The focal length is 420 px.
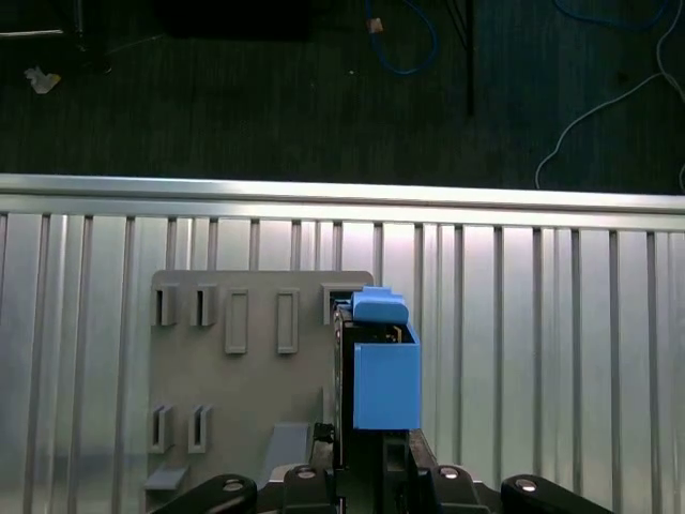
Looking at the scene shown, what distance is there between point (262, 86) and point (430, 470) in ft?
4.20

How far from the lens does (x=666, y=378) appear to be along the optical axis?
0.42 meters

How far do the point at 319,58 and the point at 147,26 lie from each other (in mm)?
512

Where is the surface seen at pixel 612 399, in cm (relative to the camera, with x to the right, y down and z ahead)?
(26.7, 13.6, 41.4)

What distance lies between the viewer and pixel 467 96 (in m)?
1.26

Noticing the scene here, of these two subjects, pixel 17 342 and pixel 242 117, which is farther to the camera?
pixel 242 117

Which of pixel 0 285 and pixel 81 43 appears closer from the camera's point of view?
pixel 0 285

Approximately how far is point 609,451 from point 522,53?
122.6cm

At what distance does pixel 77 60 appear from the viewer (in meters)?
1.21

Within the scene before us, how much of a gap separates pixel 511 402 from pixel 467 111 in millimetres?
1048

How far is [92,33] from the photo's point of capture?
3.982 ft

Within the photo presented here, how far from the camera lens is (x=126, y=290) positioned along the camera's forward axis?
39.7cm

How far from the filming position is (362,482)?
0.414ft

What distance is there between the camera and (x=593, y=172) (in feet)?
4.16

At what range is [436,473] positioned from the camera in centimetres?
10.8

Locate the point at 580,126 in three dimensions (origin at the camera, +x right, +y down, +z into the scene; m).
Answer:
(0.722, -0.412, 1.273)

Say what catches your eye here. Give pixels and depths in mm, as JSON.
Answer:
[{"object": "disk", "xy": [384, 387], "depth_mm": 121}]

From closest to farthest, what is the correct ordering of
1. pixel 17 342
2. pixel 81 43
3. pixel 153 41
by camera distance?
pixel 17 342 < pixel 81 43 < pixel 153 41
